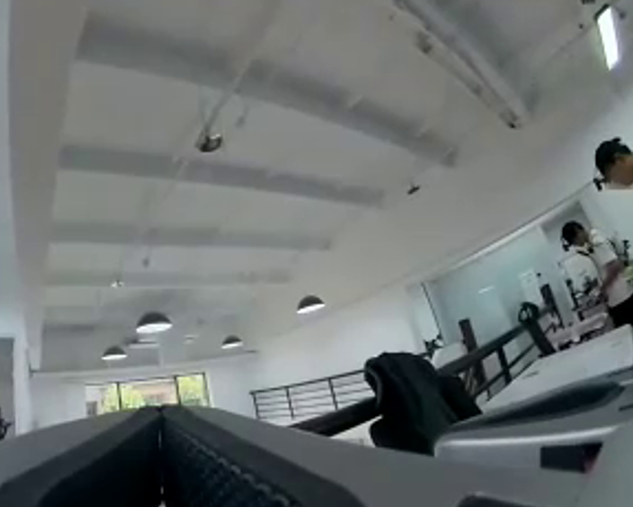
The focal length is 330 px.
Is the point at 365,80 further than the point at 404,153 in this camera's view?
No

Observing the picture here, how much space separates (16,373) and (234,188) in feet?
15.36

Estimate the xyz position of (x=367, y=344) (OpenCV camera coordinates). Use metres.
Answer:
(1.074, 1.824, 7.097)

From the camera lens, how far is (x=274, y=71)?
115.12 inches

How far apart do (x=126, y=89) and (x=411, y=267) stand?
5.86 meters

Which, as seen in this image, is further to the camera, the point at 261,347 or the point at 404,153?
the point at 261,347

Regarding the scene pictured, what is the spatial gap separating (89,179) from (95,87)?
1.34 metres

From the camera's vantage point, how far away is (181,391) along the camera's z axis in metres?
6.55

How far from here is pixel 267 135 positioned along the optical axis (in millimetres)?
3987

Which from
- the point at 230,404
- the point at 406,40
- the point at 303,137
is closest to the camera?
the point at 406,40

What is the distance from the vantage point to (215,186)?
14.415 feet

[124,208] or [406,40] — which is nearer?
[406,40]

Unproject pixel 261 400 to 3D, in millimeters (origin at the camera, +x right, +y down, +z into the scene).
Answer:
(-1051, 3301, 7249)

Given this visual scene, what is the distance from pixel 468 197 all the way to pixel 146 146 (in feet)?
18.53

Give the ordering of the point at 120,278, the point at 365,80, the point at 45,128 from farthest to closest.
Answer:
the point at 120,278 > the point at 365,80 > the point at 45,128

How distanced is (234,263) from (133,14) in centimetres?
522.9

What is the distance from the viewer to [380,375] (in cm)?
131.6

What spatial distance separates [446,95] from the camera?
4.42 metres

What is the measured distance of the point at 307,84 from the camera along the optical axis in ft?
11.02

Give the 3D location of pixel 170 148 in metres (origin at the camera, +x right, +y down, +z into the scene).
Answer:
(-1.591, -1.243, 3.494)

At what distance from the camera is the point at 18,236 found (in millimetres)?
1326

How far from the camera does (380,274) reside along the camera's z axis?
712.2cm

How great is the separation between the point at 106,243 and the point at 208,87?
2937 mm
